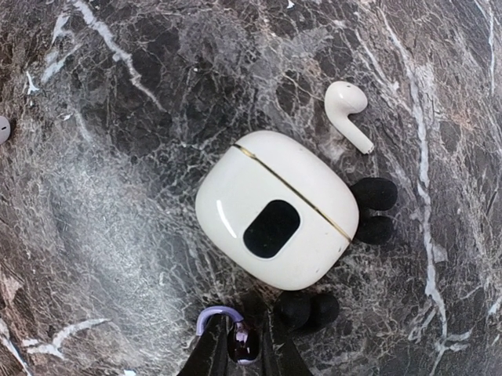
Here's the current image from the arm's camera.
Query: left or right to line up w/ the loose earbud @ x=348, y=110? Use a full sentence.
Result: From the hand's current position, the loose earbud @ x=348, y=110 is to the right.
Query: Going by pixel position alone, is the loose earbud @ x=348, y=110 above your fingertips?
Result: Yes.
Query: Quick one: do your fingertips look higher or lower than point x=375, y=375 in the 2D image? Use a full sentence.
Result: In the 2D image, the fingertips appear higher than point x=375, y=375.
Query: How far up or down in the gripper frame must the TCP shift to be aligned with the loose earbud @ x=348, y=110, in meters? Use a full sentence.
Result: The up/down offset of the loose earbud @ x=348, y=110 from the tool axis, in the gripper's own frame, is 0.073 m up.
